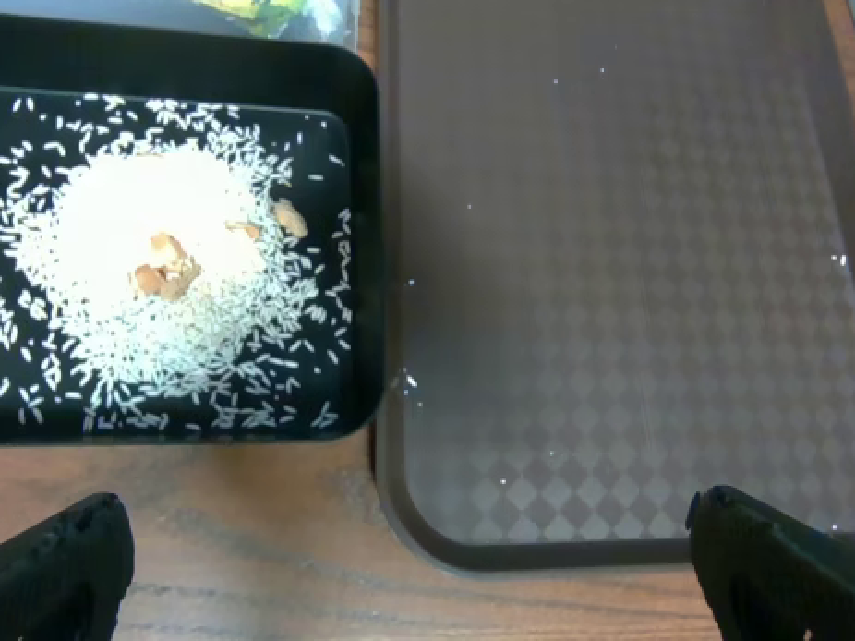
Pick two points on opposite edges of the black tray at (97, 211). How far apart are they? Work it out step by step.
Physical size ≈ 18.6 cm
Opposite edges: (97, 26), (97, 442)
Size in the image = 442 - 26 = 416 px
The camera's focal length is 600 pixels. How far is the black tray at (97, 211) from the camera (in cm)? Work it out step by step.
Distance = focal length * physical size / size in the image = 600 * 18.6 / 416 = 26.8 cm
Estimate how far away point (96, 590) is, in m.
0.091
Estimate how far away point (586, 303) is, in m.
0.316
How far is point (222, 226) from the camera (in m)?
0.290
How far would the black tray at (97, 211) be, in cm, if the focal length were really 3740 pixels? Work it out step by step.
Distance = focal length * physical size / size in the image = 3740 * 18.6 / 416 = 167.2 cm
